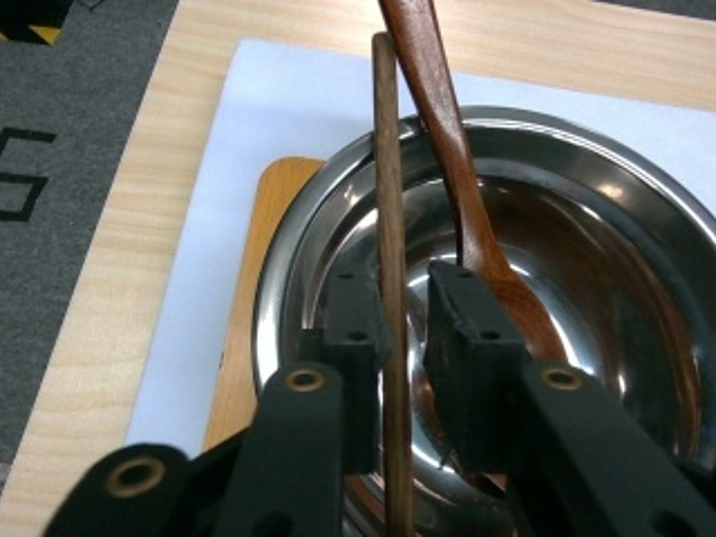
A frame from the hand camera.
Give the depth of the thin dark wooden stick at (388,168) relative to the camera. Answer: About 10.6 cm from the camera.
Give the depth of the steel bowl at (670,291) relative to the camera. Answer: About 14.3 cm from the camera.
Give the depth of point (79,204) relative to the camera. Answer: About 88.8 cm from the camera.
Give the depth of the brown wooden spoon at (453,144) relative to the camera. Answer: About 13.4 cm from the camera.
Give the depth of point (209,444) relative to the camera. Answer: About 14.2 cm from the camera.
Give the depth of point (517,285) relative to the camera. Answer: About 13.0 cm from the camera.
